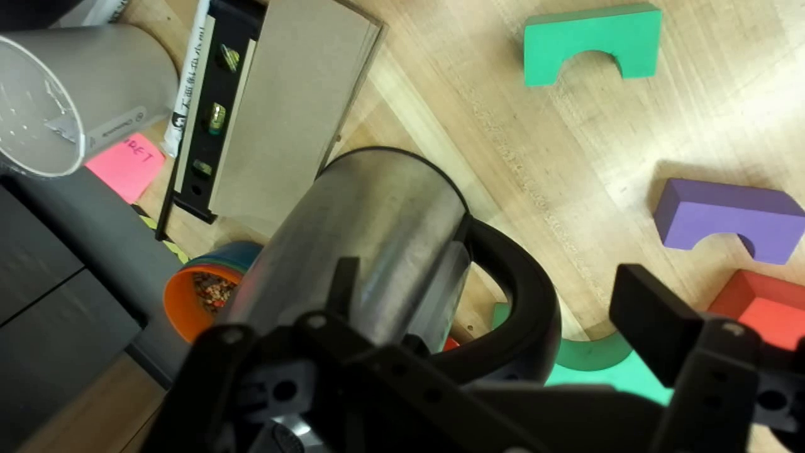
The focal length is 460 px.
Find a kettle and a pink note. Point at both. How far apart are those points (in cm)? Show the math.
Kettle: pixel (381, 214), depth ≈ 31.7 cm
Pink note: pixel (127, 165), depth ≈ 47.3 cm
Difference across the image ≈ 27.3 cm
Depth difference = 47.3 - 31.7 = 15.6 cm
Straight-line distance = √(difference across the image² + depth difference²) = √(27.3² + 15.6²) = 31.4 cm
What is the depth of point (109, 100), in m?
0.331
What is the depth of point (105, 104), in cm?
32.7
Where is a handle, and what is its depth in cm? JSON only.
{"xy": [512, 354], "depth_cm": 23.3}
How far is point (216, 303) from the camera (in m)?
0.488
